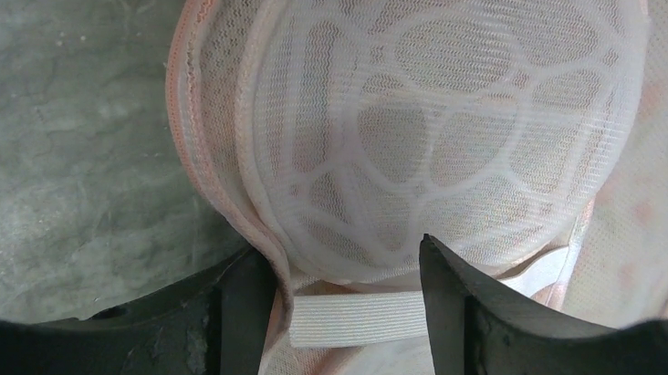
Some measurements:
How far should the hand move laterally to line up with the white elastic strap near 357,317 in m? Right 0.004 m
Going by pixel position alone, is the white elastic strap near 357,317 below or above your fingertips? Below
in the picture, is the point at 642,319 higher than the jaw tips No
